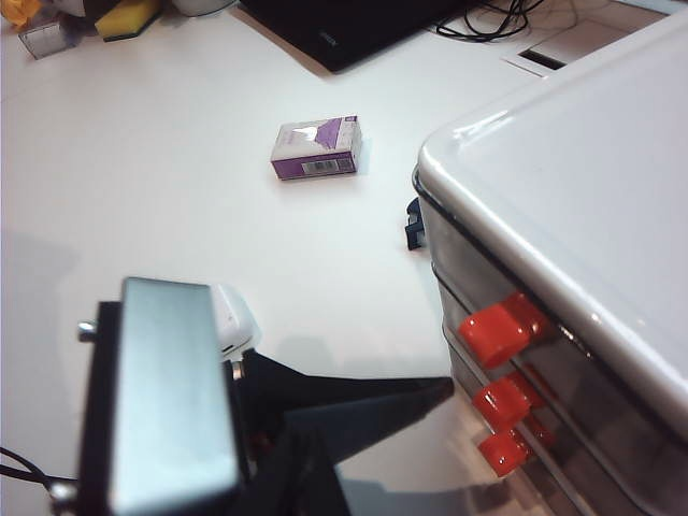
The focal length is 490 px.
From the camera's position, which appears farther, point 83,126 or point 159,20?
point 159,20

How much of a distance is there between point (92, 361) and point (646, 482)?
143 mm

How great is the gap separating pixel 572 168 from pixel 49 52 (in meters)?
1.00

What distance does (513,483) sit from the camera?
0.805 ft

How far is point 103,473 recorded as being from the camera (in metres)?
0.09

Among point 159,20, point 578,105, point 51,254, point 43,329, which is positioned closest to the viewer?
point 578,105

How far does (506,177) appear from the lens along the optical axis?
0.16 meters

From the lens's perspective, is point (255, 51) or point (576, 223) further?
point (255, 51)

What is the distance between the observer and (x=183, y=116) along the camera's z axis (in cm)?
59.4

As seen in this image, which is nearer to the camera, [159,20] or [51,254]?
[51,254]

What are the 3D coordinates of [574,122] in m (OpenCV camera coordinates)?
(0.077, -0.046, 0.169)

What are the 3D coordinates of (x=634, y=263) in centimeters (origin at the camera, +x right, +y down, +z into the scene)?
(7.3, 0.2, 12.7)

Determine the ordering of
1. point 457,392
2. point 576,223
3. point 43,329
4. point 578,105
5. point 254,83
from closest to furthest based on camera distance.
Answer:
1. point 576,223
2. point 578,105
3. point 457,392
4. point 43,329
5. point 254,83

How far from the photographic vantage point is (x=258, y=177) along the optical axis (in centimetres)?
47.3

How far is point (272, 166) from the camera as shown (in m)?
0.48

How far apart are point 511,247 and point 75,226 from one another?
0.47 metres

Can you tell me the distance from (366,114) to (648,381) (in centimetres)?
43.5

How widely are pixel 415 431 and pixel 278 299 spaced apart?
5.59 inches

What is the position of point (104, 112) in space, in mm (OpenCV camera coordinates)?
(-327, -192, 656)

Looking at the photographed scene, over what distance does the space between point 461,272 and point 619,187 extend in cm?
6.0

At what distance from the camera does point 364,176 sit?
437 mm

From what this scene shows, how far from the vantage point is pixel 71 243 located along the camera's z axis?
470 mm

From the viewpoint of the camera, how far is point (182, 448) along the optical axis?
0.316ft
